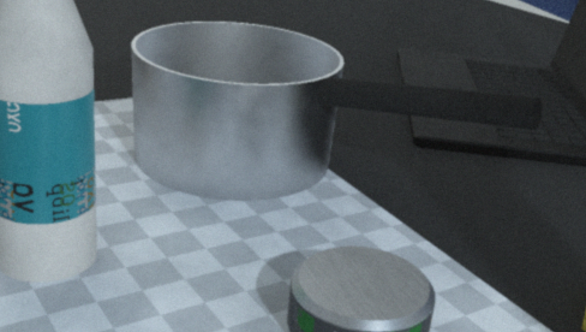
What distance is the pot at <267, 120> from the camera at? 569 mm.
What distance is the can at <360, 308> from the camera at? 417 mm.
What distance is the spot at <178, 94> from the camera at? 566 mm.
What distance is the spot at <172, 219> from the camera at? 560 mm.
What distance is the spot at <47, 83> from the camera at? 427 mm.
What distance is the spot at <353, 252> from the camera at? 471 mm.
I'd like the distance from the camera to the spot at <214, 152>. 576 mm.
